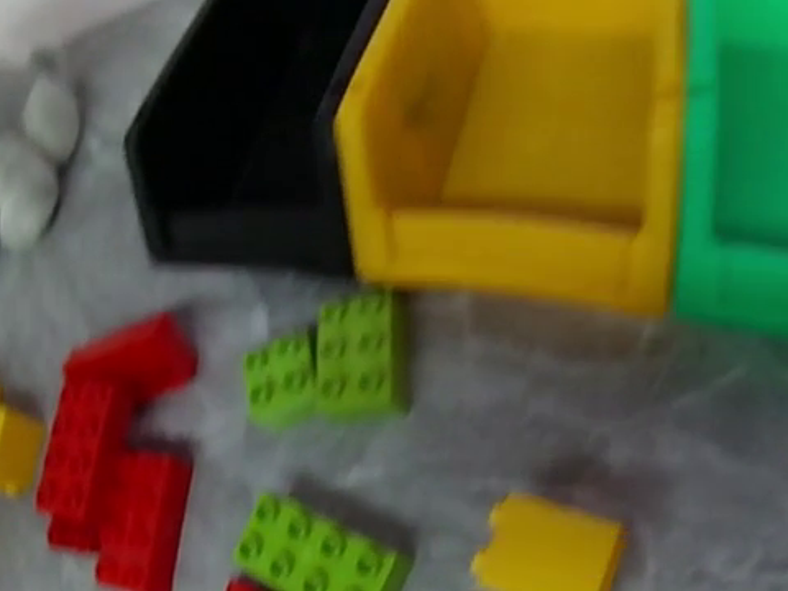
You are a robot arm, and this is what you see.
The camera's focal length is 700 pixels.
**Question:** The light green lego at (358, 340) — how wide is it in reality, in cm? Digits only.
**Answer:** 3.4

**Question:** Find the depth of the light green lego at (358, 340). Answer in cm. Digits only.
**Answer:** 27.2

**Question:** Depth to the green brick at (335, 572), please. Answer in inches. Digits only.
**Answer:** 9.7

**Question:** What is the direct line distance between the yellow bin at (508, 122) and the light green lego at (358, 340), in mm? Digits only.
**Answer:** 129

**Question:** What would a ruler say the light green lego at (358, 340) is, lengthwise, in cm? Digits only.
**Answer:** 5.0

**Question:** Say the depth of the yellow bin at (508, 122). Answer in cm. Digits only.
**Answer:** 30.3

